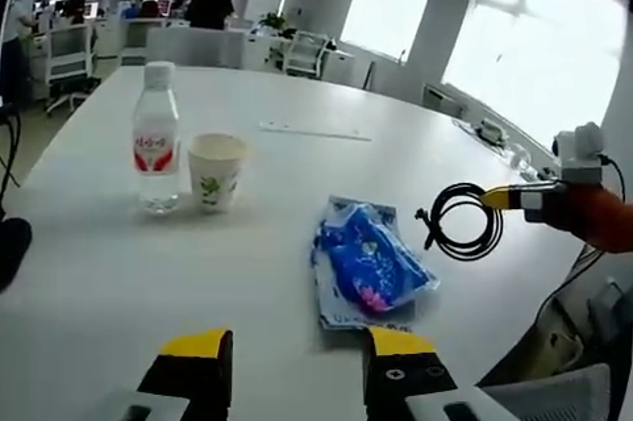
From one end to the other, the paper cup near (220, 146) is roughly 0.097 m.
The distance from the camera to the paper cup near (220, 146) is 0.335 m.
